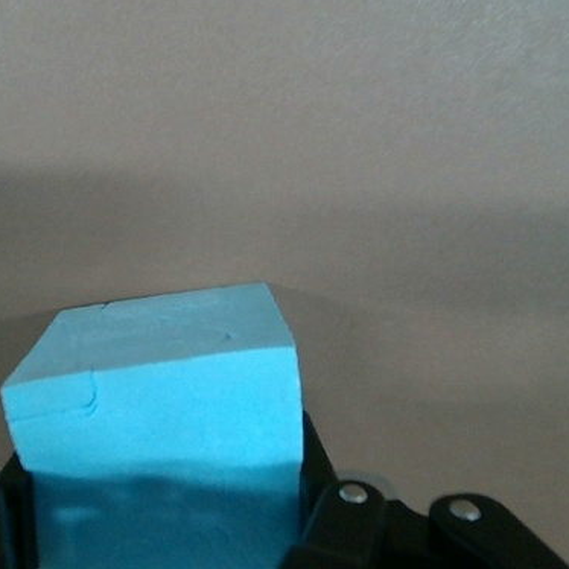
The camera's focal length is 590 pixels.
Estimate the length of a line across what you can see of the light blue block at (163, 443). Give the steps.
True span ~ 6.0 cm
Opposite edges: (23, 462), (302, 426)
Apparent span = sqrt((302 - 23)**2 + (462 - 426)**2) = 281 px
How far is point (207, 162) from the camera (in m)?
0.171
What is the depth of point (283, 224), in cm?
17.4
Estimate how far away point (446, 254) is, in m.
0.175
